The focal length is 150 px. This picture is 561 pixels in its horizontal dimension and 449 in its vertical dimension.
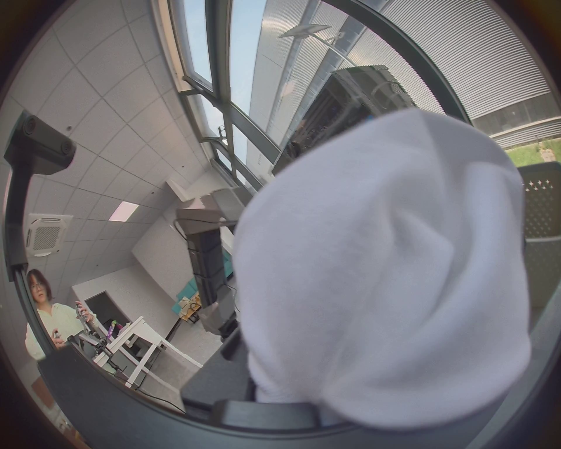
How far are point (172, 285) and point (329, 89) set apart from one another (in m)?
5.536

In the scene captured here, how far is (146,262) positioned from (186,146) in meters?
3.789

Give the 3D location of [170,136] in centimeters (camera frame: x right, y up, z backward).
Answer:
(-209.9, 167.3, -227.5)

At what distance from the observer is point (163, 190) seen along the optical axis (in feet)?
11.256

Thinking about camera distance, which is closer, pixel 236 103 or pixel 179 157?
pixel 236 103

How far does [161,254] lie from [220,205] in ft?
17.154

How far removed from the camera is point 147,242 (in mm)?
3844

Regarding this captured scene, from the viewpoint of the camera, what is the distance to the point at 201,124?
8.202 ft

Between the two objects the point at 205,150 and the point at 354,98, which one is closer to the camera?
the point at 354,98

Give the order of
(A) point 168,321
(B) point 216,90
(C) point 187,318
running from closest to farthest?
(B) point 216,90
(C) point 187,318
(A) point 168,321

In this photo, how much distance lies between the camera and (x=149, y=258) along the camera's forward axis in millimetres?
3823

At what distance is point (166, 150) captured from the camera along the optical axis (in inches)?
97.48

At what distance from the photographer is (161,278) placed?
3.874m

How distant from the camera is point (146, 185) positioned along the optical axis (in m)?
2.709

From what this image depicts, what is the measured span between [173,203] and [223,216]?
17.026 ft

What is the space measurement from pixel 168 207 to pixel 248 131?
402.8 centimetres

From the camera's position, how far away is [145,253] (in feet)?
12.468

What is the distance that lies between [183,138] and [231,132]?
1.242 metres

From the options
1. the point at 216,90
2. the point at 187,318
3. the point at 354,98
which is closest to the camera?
the point at 354,98

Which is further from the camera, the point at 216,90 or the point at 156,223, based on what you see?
the point at 156,223

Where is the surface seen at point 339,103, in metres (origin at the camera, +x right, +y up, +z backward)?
(0.135, 0.268, -0.268)

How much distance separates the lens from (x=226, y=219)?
0.233 m

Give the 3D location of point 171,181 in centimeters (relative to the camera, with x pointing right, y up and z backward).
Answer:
(-282.1, 111.6, -339.6)
